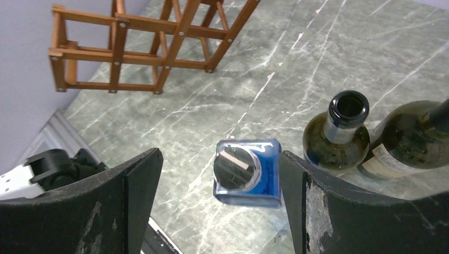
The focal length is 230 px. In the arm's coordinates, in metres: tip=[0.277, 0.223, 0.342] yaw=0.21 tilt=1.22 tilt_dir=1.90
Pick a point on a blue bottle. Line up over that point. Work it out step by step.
Blue bottle: pixel (245, 172)
Where the gripper would land: (228, 160)
Offset right in the image ≈ 0.011 m
Offset up in the image ≈ -0.009 m
Image right, in the arm's axes = (cos(yaw), sin(yaw)) = (cos(0.21), sin(0.21)) = (0.978, 0.208)
Image up, in the arm's axes = (-sin(yaw), cos(yaw)) = (-0.208, 0.978)
Move = offset right · image right + offset up · image up = 0.011 · (0.978, 0.208) + (-0.009) · (-0.208, 0.978) = (0.013, -0.007) m
Goal = tip + move = (0.277, 0.223) + (0.013, -0.007) = (0.290, 0.216) m
Distance to move = √(0.013² + (-0.007)²) = 0.015 m
Already lined up (within 0.02 m)? 0.015 < 0.02, so yes
